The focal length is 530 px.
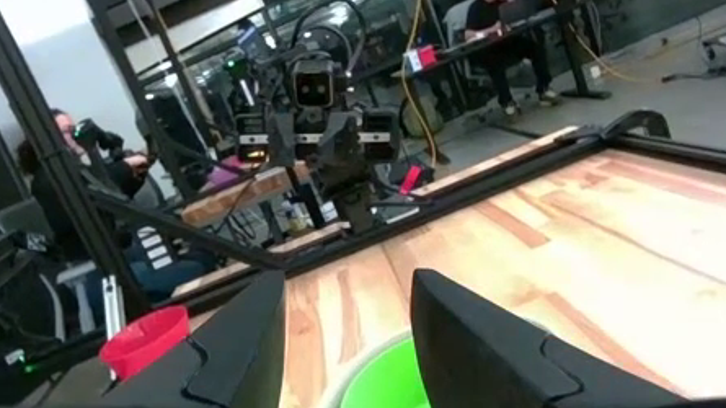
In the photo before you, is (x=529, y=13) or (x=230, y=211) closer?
(x=230, y=211)

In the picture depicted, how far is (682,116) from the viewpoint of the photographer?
3246mm

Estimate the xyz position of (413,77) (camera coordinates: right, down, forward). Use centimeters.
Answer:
(35.8, -92.6, 397.8)

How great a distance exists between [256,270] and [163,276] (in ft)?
4.008

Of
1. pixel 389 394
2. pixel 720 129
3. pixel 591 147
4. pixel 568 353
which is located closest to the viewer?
pixel 568 353

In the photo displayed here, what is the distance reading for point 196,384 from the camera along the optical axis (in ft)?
0.198

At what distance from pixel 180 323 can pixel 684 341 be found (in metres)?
0.516

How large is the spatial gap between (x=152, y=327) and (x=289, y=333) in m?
0.205

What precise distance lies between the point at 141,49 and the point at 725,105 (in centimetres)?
344.7

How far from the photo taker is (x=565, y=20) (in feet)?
13.461

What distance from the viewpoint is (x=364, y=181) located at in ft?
2.475

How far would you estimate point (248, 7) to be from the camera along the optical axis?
386.4cm

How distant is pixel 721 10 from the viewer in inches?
171.72

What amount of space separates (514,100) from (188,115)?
2.653 metres

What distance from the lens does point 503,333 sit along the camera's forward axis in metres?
0.079

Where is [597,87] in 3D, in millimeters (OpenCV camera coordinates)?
(1784, -894, 4288)

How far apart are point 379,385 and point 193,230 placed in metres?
0.482

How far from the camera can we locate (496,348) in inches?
2.92

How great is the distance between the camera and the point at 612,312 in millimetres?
433

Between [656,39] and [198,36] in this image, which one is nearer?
[198,36]

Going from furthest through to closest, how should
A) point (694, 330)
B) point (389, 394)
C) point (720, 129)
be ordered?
point (720, 129)
point (694, 330)
point (389, 394)

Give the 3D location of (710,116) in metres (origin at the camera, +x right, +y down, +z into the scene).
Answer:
(1.872, -0.473, 3.087)

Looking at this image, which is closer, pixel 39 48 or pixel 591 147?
pixel 591 147
